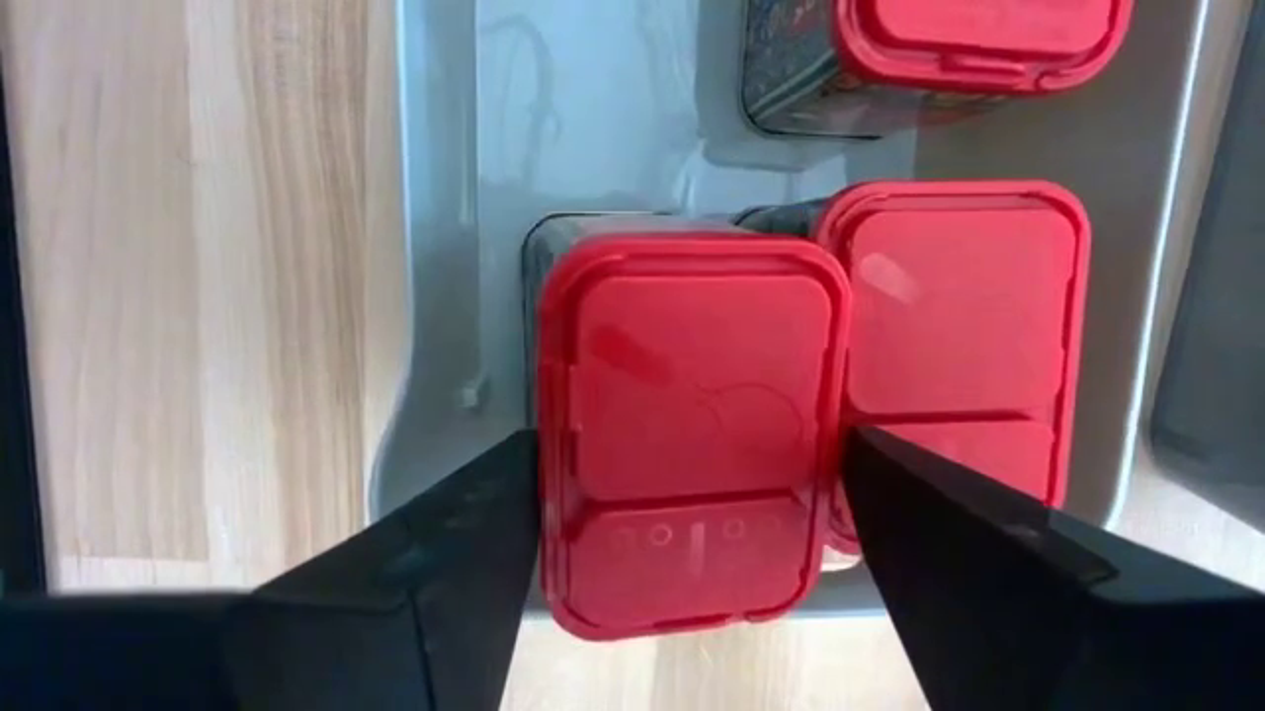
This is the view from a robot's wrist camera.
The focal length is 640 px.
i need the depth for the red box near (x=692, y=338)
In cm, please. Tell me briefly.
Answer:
The red box near (x=692, y=338) appears at a camera distance of 9.6cm.
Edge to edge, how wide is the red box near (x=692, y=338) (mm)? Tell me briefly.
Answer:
To fit around the red box near (x=692, y=338), the fingers should spread 49mm.
